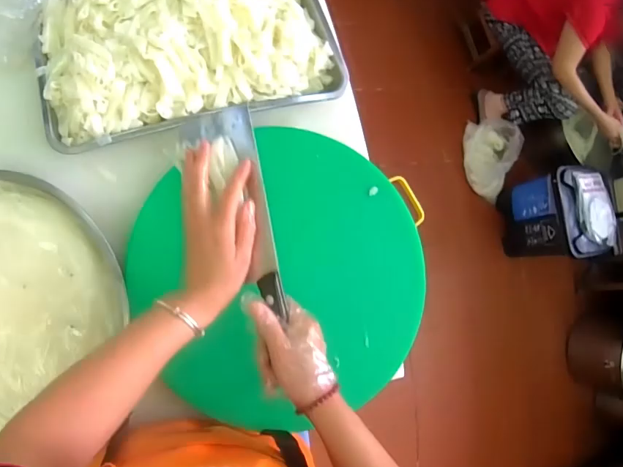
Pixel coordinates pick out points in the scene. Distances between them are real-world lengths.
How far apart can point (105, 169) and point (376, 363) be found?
0.460 meters

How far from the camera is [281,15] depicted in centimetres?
63.5

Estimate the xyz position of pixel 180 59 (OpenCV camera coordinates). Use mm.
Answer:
(-167, -244, 566)

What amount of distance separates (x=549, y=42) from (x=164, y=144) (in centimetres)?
131.1

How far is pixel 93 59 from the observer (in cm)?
52.1

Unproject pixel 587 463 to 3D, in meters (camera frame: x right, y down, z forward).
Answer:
(1.179, 0.838, 1.402)

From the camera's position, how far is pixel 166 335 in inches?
16.39

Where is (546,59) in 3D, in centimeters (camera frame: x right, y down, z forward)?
(81.5, -61.4, 130.3)

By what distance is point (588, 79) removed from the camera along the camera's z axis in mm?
1488

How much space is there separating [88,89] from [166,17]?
0.148 meters

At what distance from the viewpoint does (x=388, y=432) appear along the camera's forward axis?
1557mm

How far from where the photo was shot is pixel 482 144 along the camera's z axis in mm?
1560

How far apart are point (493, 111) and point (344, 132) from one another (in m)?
1.209

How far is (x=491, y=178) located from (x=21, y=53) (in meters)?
1.513

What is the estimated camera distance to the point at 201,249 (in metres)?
0.458

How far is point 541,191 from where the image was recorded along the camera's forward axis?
1.468 metres

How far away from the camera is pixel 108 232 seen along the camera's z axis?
0.539m
